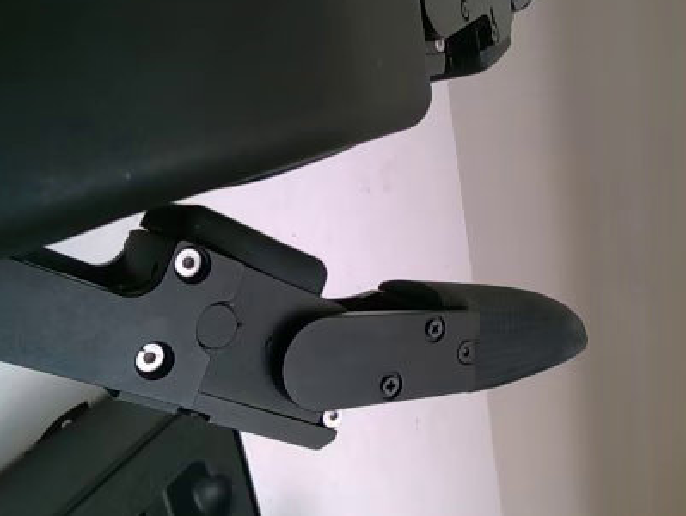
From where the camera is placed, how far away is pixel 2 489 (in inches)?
6.82

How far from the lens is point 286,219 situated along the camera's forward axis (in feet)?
0.984

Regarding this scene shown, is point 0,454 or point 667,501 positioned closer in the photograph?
point 0,454

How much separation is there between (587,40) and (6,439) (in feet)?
1.433

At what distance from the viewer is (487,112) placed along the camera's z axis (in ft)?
1.652

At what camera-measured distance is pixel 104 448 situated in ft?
0.598

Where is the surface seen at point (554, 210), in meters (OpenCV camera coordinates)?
(0.164, -0.036, 0.514)

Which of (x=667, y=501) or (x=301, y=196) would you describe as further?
(x=667, y=501)

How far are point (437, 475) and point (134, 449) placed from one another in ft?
1.083

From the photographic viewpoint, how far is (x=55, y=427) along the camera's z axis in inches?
7.66

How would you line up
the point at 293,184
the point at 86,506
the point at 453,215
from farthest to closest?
the point at 453,215 > the point at 293,184 > the point at 86,506

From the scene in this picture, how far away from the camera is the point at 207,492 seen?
8.11 inches

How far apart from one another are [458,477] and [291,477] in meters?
0.239

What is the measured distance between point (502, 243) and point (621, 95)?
0.141 metres

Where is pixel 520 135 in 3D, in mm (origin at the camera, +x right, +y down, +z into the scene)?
(134, -93, 503)

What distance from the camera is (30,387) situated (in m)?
0.189

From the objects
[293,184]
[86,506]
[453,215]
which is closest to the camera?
[86,506]

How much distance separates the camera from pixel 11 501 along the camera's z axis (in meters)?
0.168

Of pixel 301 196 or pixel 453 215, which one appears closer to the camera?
pixel 301 196

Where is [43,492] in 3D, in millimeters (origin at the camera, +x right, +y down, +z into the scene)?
(-74, 58, 169)

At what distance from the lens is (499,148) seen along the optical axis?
1.673 feet

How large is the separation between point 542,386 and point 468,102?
0.808 ft

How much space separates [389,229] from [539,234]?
178mm
